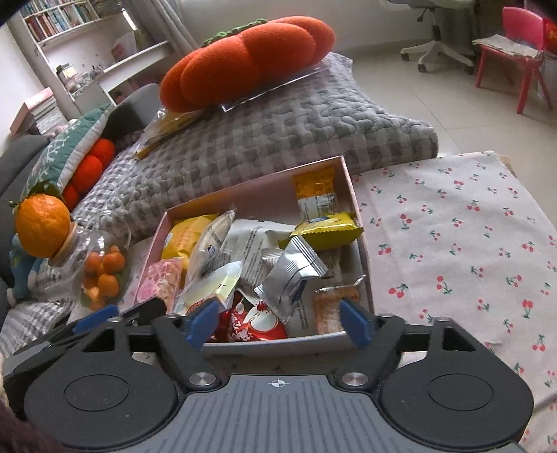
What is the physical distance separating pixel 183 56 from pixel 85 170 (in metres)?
1.481

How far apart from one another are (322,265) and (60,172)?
0.695 metres

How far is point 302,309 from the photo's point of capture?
0.659 ft

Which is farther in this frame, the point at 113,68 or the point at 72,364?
the point at 113,68

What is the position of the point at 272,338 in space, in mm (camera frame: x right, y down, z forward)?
(-5, 74, 186)

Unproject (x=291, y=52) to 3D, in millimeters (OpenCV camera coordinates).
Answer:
(19, -298, 333)

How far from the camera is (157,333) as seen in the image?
79 mm

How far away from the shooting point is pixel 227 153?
34.5 centimetres

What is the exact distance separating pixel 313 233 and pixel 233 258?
9.7 centimetres

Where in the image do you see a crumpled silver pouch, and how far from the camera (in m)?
(292, 275), 0.184 m

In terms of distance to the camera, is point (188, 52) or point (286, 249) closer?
point (286, 249)

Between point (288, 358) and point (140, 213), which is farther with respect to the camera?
point (140, 213)

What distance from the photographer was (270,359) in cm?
20.8

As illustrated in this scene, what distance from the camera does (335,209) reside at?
271 mm

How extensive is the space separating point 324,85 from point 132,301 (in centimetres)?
45.4

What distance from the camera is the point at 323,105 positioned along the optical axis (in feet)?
1.045

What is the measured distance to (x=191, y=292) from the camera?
0.236 metres

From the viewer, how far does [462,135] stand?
2.395ft
